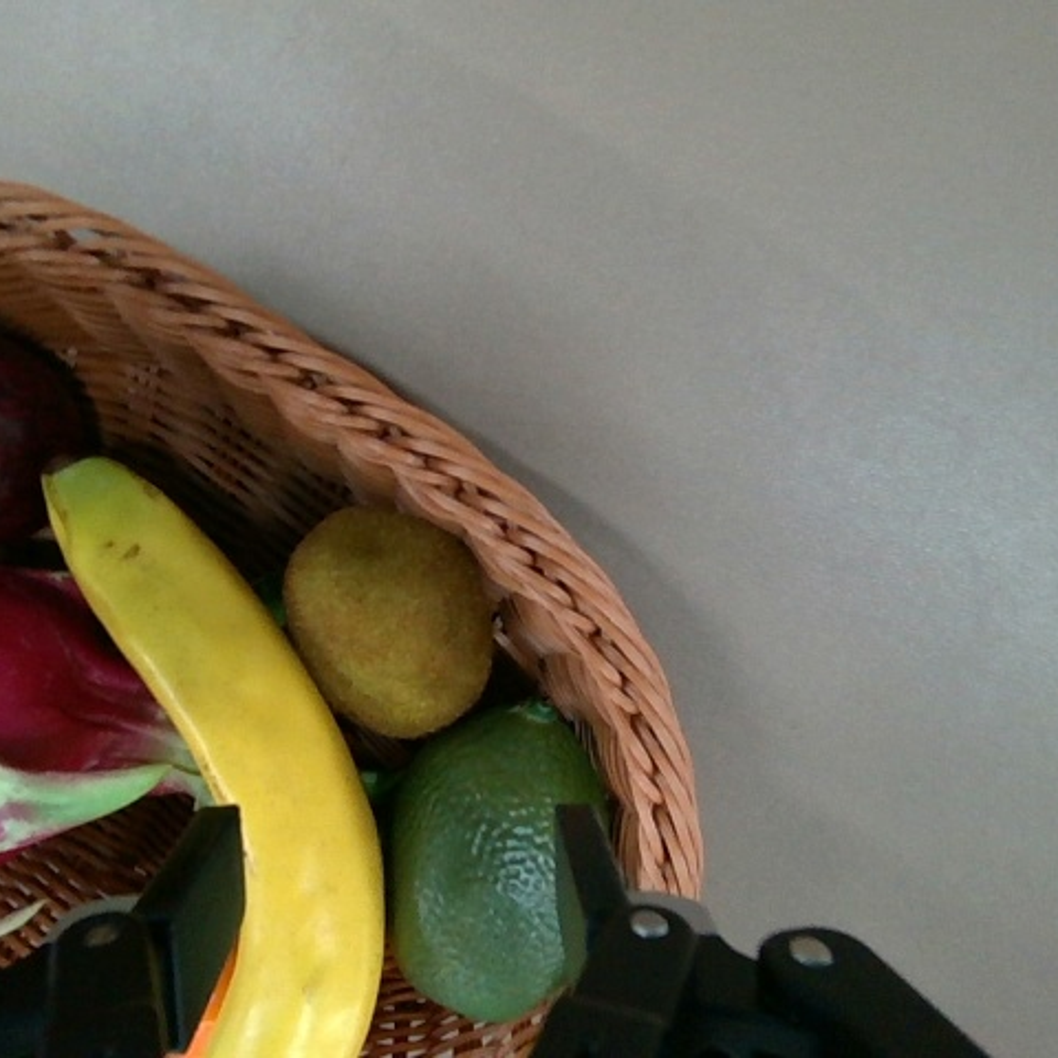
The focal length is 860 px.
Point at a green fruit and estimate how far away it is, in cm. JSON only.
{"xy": [474, 924], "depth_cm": 20.9}
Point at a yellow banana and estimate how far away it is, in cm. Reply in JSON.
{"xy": [179, 611], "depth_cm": 21.7}
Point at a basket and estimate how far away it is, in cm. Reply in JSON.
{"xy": [214, 395], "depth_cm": 27.2}
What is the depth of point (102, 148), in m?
0.283
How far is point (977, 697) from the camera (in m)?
0.251
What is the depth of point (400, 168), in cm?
26.3
